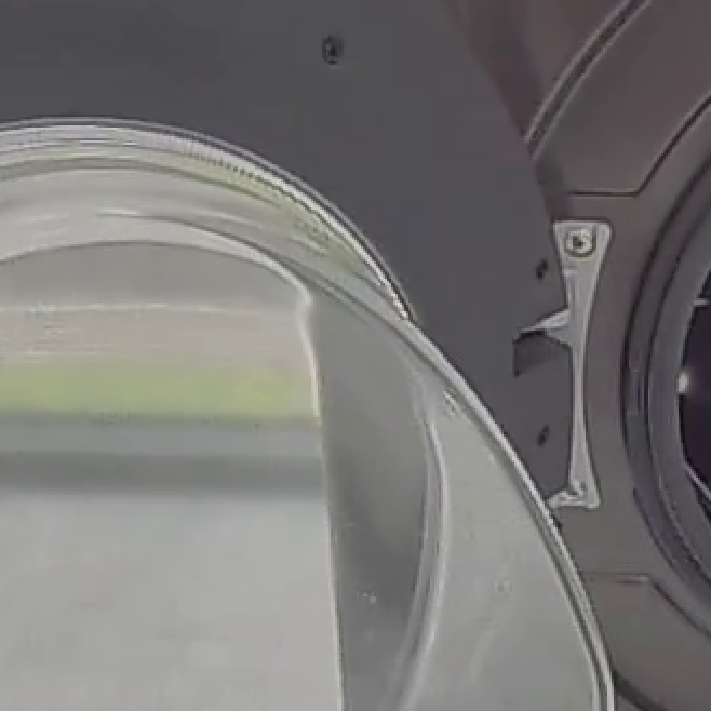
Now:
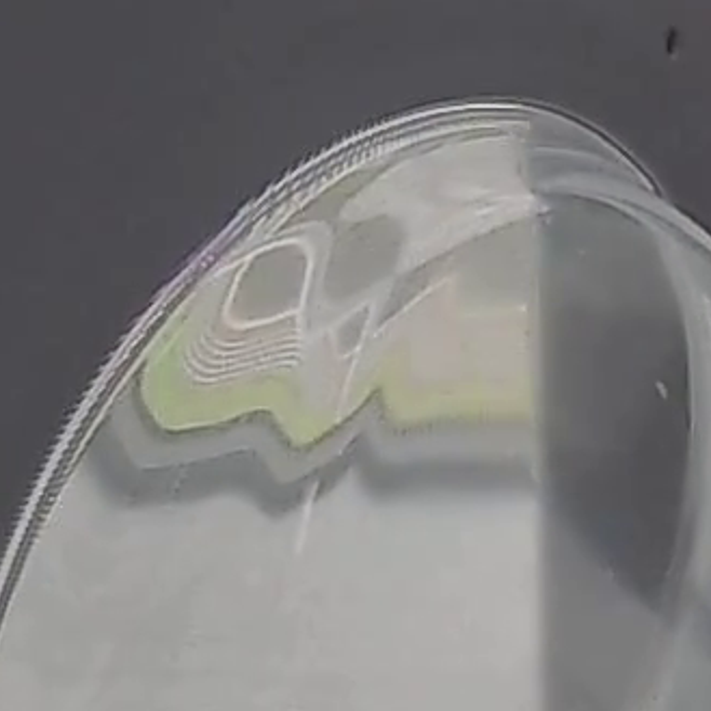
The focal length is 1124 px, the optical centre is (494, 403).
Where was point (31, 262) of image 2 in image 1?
out of view
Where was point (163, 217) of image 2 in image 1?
out of view
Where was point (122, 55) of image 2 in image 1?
out of view
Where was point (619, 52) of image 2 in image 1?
[254, 60]
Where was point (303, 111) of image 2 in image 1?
out of view
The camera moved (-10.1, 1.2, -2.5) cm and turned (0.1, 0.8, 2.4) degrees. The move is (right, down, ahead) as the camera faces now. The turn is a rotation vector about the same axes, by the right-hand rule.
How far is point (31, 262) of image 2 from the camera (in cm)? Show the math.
Match in image 1: out of view, so can't triangulate
Depth by eye ≈ 17.5 cm
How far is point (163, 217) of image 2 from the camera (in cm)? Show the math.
Match in image 1: out of view, so can't triangulate
Depth by eye ≈ 19.4 cm
